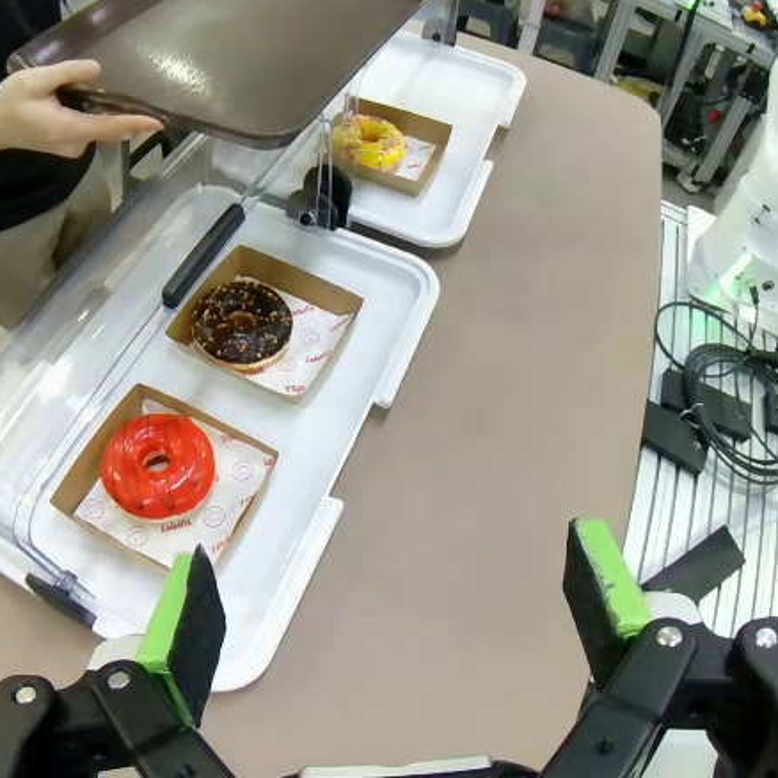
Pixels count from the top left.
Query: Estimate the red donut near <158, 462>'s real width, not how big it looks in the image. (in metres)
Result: 0.091 metres
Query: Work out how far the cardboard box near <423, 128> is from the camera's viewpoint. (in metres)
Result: 0.799 metres
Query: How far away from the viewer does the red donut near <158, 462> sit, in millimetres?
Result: 505 millimetres
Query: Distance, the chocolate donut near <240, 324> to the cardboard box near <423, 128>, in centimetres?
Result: 39.9 centimetres
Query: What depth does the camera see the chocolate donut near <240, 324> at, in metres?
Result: 0.586 metres
